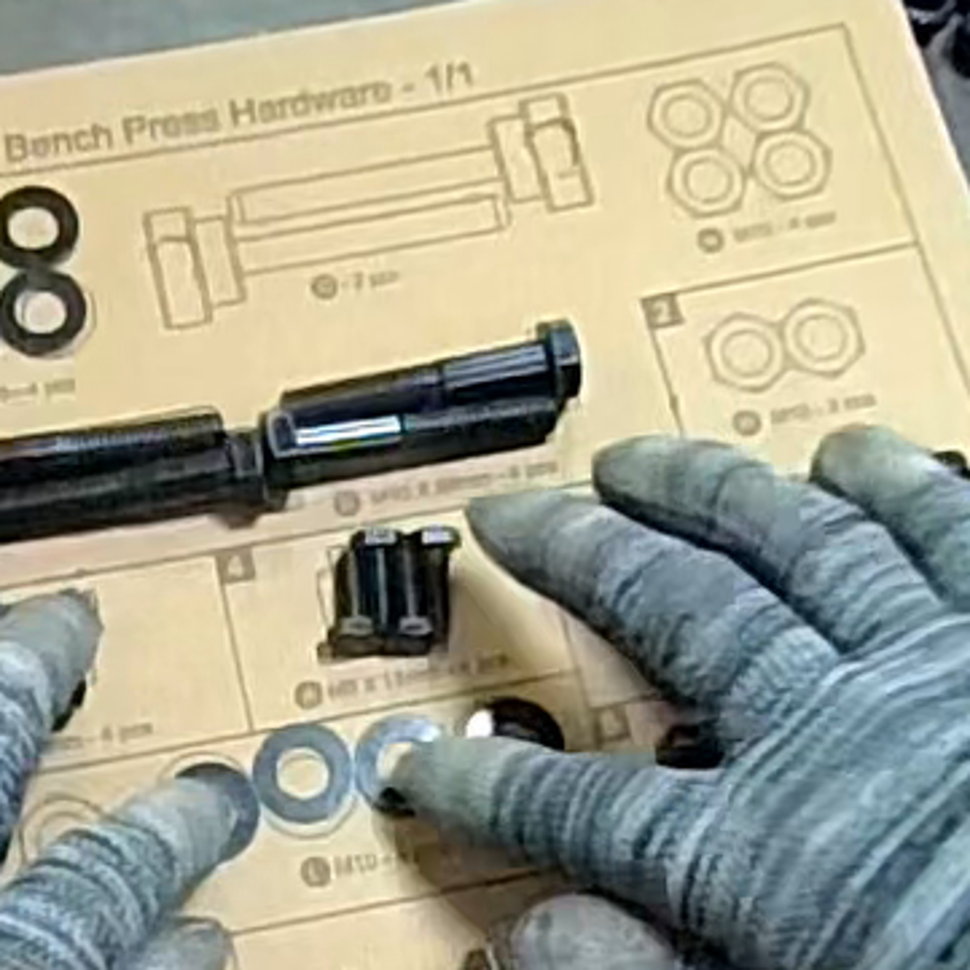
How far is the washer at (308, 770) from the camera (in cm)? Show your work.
Edge pixels: (303, 723), (303, 830)
Physical span ~ 2.1 cm
Span in the image = 830 - 723 = 107 px
Focal length ~ 1660 px
Distance = focal length * physical span / span in the image = 1660 * 2.1 / 107 = 32.6 cm
